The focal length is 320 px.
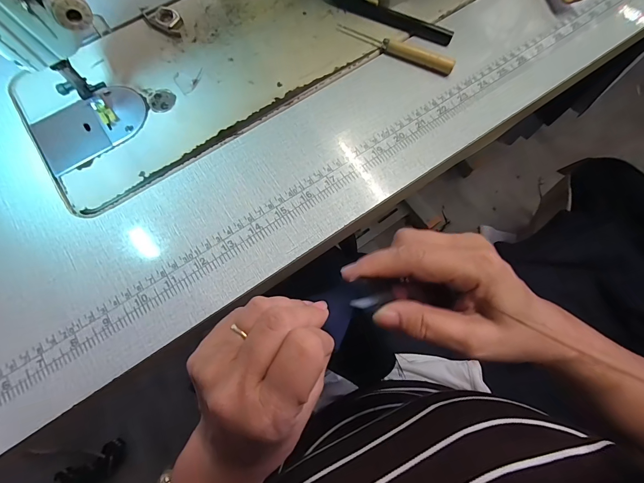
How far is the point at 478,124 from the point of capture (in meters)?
0.291

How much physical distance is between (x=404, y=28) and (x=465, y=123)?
0.121m

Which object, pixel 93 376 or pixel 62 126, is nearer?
pixel 93 376

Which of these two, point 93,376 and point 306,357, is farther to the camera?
point 93,376

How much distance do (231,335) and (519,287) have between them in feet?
0.523

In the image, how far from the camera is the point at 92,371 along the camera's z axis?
231mm

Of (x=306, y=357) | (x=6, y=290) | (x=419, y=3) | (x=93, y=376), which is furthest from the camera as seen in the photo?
(x=6, y=290)

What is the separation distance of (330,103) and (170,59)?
6.47 inches

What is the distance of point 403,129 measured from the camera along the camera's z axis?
0.292m

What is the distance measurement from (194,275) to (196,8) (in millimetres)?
281

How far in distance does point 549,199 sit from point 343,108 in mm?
771

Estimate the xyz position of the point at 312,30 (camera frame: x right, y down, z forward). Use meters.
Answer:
(-0.009, -0.212, 0.323)

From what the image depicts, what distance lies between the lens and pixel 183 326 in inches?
9.52

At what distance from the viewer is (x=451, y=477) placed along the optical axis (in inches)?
7.19

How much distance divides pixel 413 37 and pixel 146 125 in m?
0.274

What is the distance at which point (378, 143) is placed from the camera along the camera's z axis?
0.944 ft

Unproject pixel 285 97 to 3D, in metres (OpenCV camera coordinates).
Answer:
(-0.034, -0.136, 0.302)

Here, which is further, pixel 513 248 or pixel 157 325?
pixel 513 248

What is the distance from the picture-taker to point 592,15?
330 mm

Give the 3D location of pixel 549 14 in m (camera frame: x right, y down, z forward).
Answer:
(0.234, -0.233, 0.330)

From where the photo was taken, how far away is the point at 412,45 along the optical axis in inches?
12.19

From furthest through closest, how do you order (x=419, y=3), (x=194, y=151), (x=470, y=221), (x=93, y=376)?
1. (x=470, y=221)
2. (x=419, y=3)
3. (x=194, y=151)
4. (x=93, y=376)

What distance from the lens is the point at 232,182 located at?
0.277 metres
